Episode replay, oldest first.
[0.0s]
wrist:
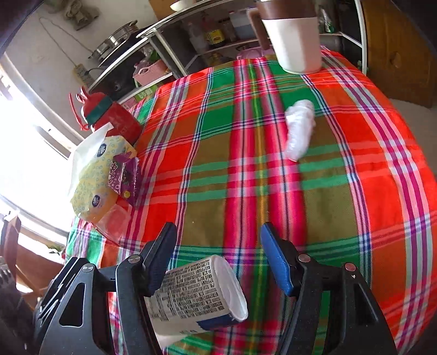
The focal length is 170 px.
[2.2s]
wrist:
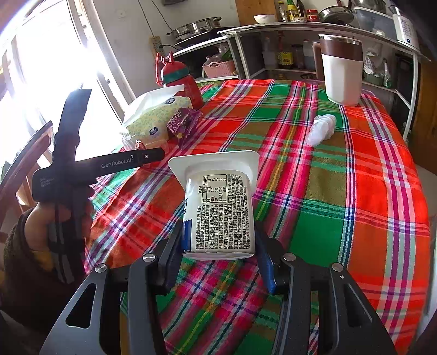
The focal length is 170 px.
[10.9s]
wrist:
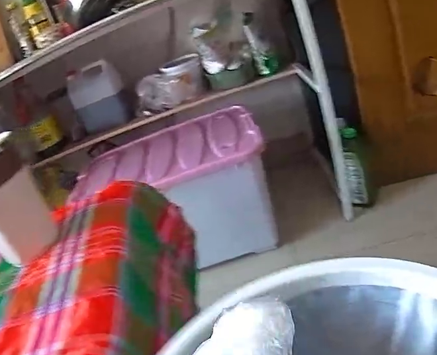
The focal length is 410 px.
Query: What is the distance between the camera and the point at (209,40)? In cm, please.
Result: Looks like 109.8 cm.
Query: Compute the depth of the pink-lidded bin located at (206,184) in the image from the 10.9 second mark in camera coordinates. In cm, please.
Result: It's roughly 96.1 cm from the lens.
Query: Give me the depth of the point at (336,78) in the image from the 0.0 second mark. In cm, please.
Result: The camera is 15.9 cm from the point at (336,78) in the image from the 0.0 second mark.
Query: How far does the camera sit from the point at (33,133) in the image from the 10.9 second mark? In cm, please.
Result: The depth is 123.4 cm.
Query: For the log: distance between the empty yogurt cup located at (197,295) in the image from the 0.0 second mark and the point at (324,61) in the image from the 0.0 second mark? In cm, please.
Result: Roughly 35.3 cm.
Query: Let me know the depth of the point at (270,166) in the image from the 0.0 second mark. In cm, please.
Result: Approximately 14.3 cm.
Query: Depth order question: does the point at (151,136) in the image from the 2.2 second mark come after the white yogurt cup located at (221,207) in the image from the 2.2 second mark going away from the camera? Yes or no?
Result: Yes.
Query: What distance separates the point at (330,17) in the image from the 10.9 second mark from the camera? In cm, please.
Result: Its depth is about 104.4 cm.
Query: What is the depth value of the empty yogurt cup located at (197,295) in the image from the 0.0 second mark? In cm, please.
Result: Its depth is about 7.4 cm.
